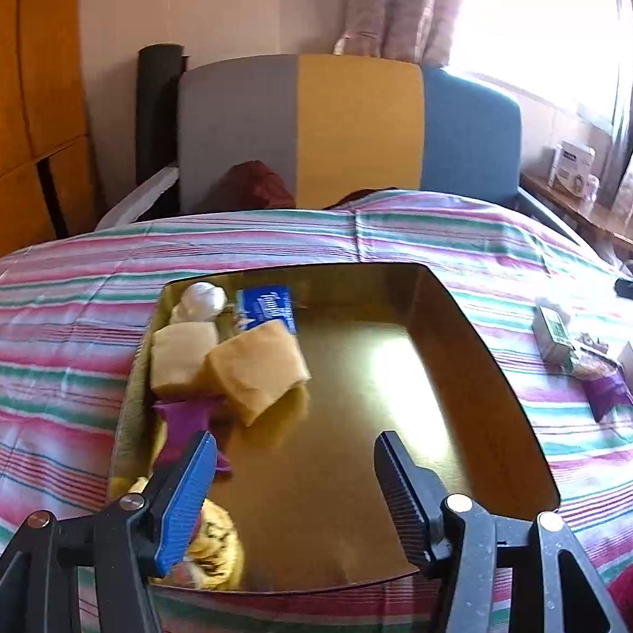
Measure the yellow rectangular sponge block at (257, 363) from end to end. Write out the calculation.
Actual size ≈ 5.3 cm
Endpoints: (238, 335), (280, 396)
Size in pixels = sqrt((280 - 238)^2 + (396 - 335)^2) = 74 px
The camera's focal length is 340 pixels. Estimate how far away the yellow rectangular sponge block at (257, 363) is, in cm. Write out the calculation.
Depth = focal length * actual size / size in pixels = 340 * 5.3 / 74 = 24.4 cm
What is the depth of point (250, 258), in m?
0.43
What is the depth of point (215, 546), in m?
0.15
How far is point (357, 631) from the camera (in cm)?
14.4
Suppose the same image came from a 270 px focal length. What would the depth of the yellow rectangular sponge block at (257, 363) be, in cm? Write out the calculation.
Depth = focal length * actual size / size in pixels = 270 * 5.3 / 74 = 19.3 cm
